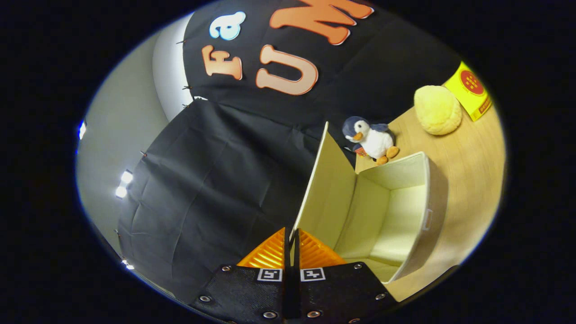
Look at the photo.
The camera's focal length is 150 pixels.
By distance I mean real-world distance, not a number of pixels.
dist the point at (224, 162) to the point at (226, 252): 61.8 centimeters
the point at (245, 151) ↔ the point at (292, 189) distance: 41.3 centimeters
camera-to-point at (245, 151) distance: 91.8 centimeters
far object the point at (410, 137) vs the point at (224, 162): The point at (224, 162)
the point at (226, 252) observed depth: 62.3 centimeters
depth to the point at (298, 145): 100.1 centimeters
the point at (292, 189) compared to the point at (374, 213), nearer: The point at (374, 213)
